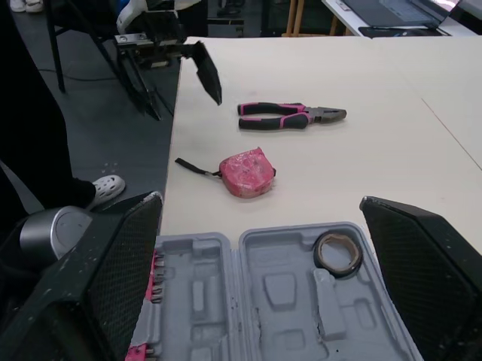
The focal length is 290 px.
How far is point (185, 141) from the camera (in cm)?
39.4
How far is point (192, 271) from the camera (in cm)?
26.4
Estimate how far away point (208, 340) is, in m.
0.22
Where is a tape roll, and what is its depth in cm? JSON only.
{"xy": [327, 238], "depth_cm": 28.0}
